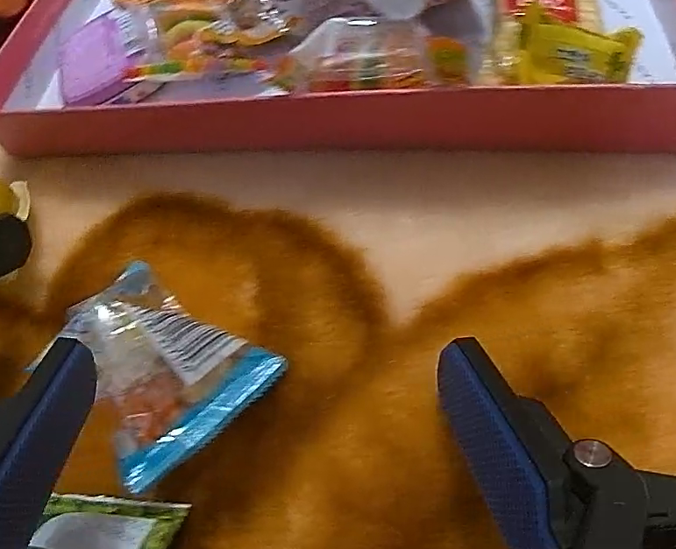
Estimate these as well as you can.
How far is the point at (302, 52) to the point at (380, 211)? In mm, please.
52

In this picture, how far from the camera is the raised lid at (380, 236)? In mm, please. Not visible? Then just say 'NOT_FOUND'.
NOT_FOUND

